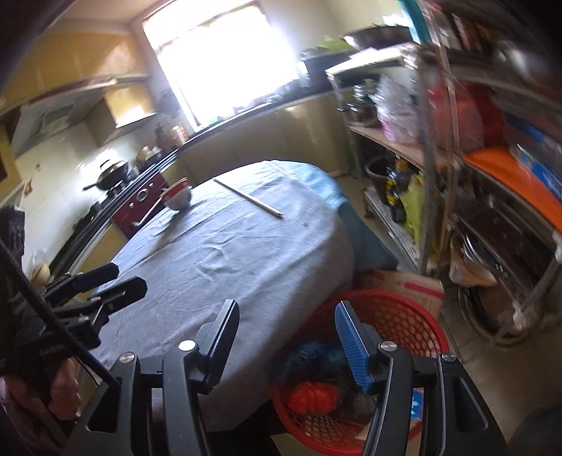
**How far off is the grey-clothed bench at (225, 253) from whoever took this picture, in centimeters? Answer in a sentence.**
It's roughly 42.1 centimetres from the lens.

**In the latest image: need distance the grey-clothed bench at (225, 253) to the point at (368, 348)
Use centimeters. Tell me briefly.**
roughly 37.8 centimetres

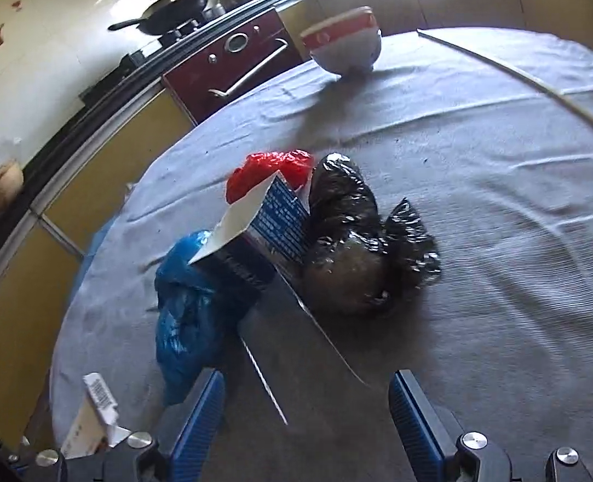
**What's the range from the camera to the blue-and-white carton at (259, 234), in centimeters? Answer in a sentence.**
The camera is 19.0 centimetres from the blue-and-white carton at (259, 234).

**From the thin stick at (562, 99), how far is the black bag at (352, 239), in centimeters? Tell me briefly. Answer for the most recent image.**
Around 30.1 centimetres, point to point.

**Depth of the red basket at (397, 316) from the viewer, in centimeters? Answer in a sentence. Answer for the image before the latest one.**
It's roughly 29.2 centimetres from the lens.

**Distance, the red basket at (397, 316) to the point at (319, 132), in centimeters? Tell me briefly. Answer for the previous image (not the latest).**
About 154.2 centimetres, straight-line.

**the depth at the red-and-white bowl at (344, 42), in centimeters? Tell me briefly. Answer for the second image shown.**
Around 41.5 centimetres.

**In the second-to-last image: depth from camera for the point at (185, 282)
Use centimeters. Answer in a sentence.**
That's 40.1 centimetres.

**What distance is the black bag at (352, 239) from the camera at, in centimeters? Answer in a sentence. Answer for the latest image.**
That's 17.8 centimetres.

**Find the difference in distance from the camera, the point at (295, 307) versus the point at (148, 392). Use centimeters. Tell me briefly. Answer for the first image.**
21.2 centimetres farther.

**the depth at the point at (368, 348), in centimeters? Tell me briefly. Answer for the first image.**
Depth: 7.7 centimetres.

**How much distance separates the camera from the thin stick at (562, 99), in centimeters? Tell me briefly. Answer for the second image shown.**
Approximately 25.0 centimetres.

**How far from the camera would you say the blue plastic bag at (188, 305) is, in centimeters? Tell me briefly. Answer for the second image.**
20.1 centimetres, roughly.

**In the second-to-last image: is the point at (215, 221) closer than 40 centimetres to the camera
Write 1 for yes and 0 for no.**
0

